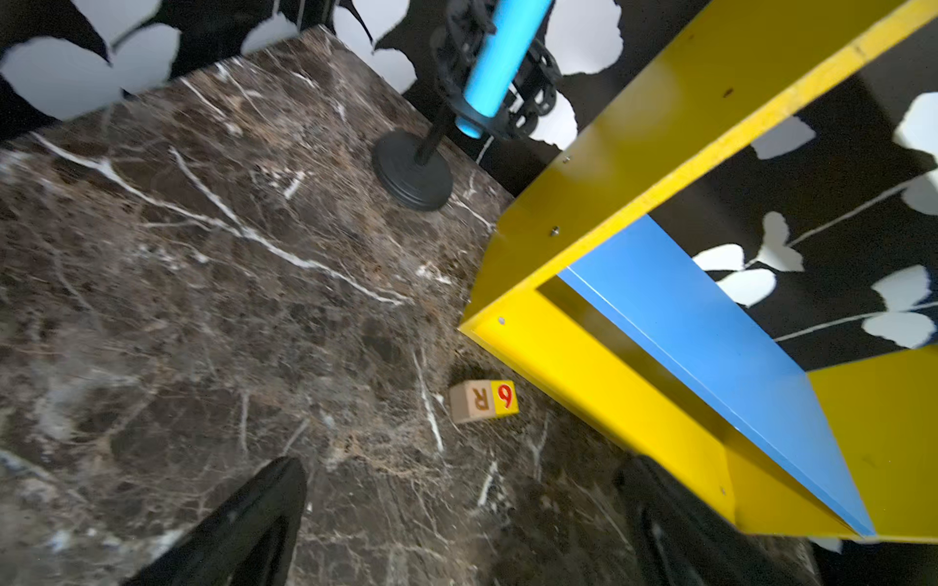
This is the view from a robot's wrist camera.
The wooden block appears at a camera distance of 0.294 m.
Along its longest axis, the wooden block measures 0.064 m.
